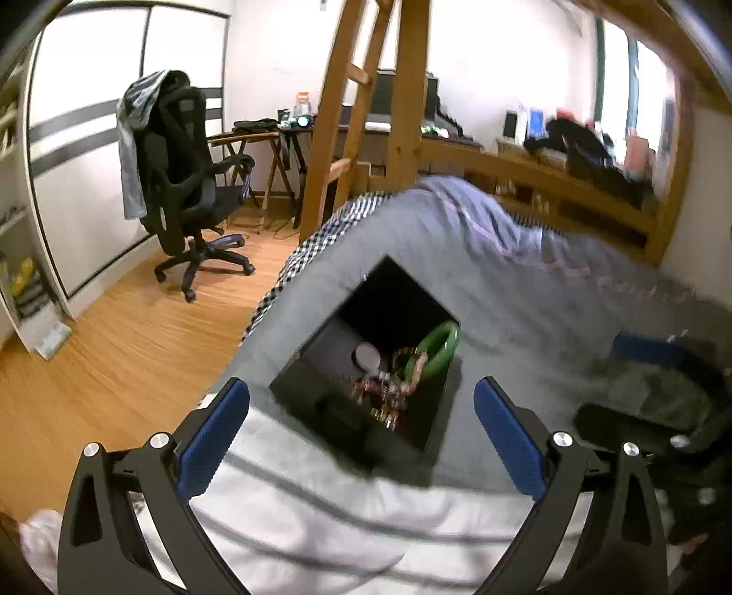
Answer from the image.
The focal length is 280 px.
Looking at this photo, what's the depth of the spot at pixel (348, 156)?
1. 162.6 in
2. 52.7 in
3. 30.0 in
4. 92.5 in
3. 30.0 in
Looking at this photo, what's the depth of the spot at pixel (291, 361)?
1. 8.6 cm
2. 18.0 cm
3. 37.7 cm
2. 18.0 cm
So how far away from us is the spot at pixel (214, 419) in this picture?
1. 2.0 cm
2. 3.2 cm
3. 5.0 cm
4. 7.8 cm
4. 7.8 cm
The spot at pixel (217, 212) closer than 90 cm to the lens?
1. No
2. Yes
1. No
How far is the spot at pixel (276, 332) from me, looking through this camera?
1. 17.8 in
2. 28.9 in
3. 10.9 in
3. 10.9 in
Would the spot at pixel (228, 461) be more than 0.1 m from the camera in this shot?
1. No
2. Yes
2. Yes
